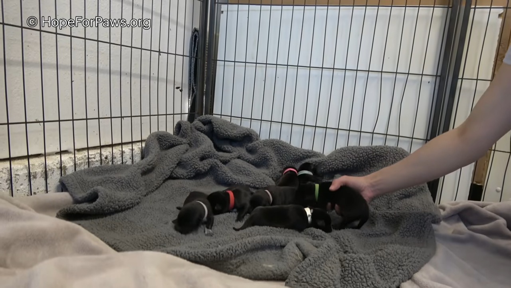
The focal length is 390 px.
Operator: The black puppy near column 288, row 218 is how far from the camera?
A: 53.7 cm
B: 79.5 cm
Robot: B
Operator: Pixel column 507, row 208 is how far from the camera?
A: 42.7 cm
B: 85.6 cm
C: 171.5 cm
D: 21.3 cm
Robot: B
Operator: Pixel column 399, row 23 is how far from the camera?
A: 63.6 cm
B: 115.0 cm
C: 35.2 cm
Robot: B
Operator: Pixel column 0, row 102 is how far from the camera?
A: 143.5 cm
B: 79.1 cm
Robot: B
